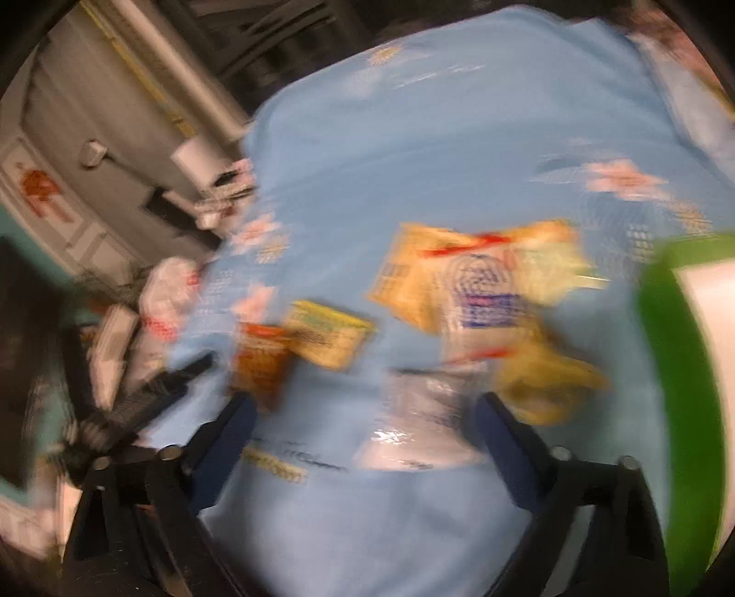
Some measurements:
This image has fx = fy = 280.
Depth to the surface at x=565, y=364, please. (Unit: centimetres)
13.6 centimetres

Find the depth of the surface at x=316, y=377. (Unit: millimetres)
264 millimetres

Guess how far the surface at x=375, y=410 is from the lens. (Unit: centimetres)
22.0 centimetres

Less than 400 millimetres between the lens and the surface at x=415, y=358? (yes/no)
yes

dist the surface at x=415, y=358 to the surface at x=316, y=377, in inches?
3.8 inches

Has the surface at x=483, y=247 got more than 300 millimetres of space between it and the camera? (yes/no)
no

